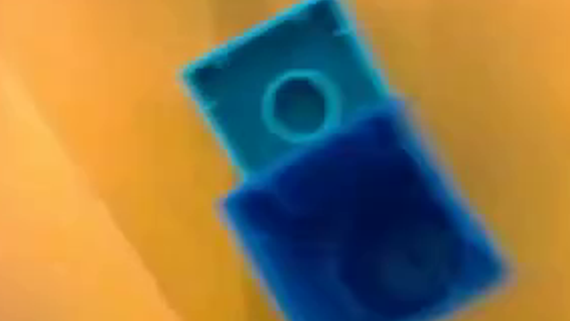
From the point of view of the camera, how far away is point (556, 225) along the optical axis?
15.4 centimetres

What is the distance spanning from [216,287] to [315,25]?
65mm

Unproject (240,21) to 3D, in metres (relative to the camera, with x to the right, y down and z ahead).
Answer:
(-0.008, -0.029, 0.147)

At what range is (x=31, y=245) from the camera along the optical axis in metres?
0.15

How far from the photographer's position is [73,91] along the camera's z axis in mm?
149

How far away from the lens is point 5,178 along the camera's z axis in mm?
151

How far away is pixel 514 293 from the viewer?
15.6 centimetres

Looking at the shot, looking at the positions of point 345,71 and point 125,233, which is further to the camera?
point 125,233

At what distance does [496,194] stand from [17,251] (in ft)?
0.35

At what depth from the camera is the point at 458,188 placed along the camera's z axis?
0.15 m

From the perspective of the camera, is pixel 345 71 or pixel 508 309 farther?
pixel 508 309

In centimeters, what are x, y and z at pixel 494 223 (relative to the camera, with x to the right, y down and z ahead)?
(5.1, 1.5, 15.4)

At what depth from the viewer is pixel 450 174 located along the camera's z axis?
152 mm

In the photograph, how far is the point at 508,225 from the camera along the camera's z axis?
6.05 inches

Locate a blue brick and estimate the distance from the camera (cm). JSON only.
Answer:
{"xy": [345, 217], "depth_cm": 13.0}

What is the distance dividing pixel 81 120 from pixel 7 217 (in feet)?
0.09

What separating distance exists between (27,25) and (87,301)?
0.06m

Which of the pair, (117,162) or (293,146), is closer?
(293,146)
